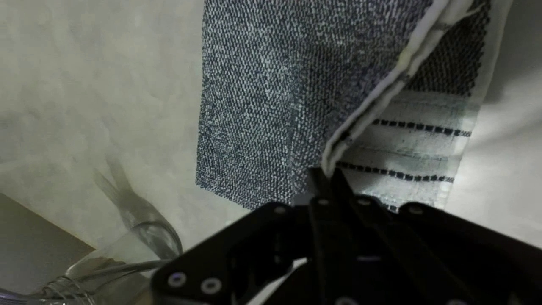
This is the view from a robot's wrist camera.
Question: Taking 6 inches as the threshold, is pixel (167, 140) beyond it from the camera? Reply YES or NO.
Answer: YES

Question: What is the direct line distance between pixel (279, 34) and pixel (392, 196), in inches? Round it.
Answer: 6 inches

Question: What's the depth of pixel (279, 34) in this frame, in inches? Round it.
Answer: 9 inches

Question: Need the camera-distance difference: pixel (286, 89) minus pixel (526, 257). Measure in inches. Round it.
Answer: 6 inches

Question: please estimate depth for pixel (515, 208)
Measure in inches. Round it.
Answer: 9 inches

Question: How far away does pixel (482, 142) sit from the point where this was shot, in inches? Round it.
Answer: 9 inches

